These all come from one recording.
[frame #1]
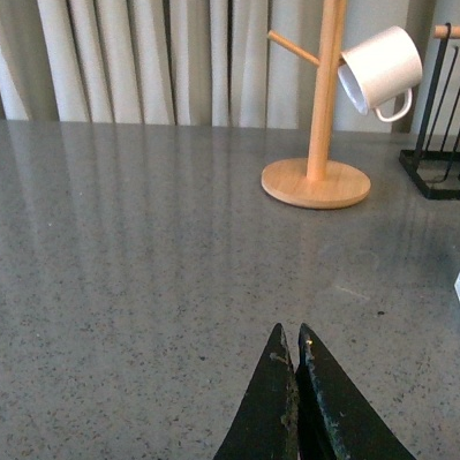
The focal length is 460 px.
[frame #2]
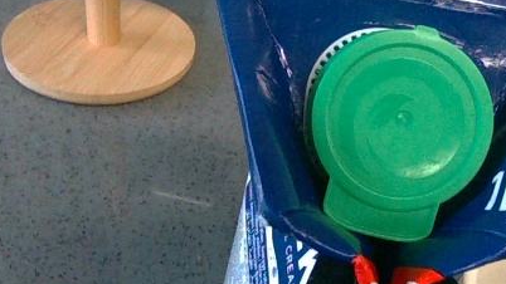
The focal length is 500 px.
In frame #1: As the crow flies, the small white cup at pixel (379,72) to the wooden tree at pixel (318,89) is 6.3 centimeters.
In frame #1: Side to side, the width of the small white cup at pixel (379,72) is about 8.0 centimeters.
